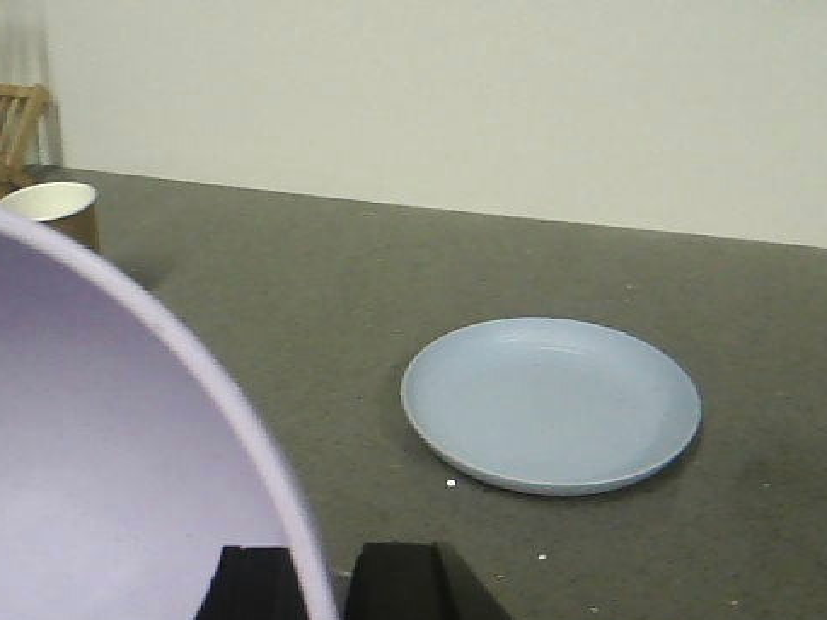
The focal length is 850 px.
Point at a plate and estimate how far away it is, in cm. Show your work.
Position in the image: (531, 404)
Opposite edges: (403, 406), (699, 406)
Span in pixels = 699 - 403 = 296 px
Real span ≈ 22.2 cm
Distance = focal length × real span / span in pixels = 850 × 22.2 / 296 = 63.8 cm
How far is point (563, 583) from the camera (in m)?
0.537
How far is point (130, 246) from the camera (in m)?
1.000
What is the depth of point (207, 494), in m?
0.153
